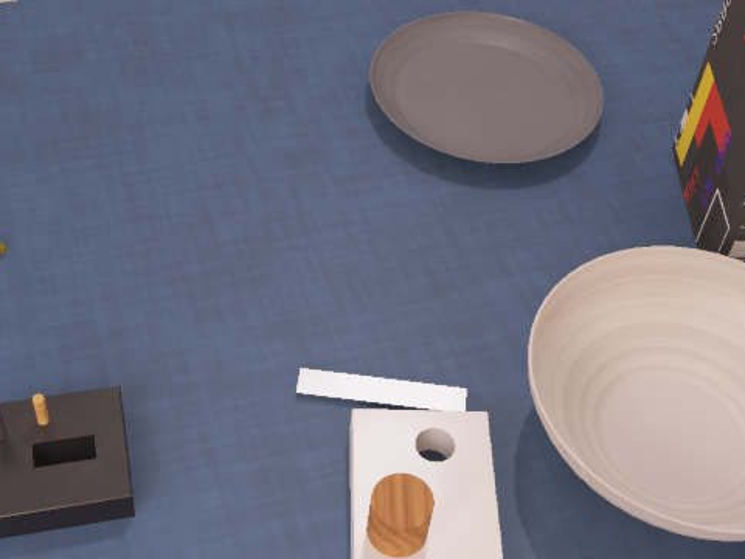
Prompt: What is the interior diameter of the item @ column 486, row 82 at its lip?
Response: approx. 14 cm

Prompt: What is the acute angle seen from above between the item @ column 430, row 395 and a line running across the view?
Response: approx. 6 deg

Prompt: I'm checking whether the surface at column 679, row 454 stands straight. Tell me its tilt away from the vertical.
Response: approx. 90 deg

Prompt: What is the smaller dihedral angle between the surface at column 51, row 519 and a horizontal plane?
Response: approx. 90 deg

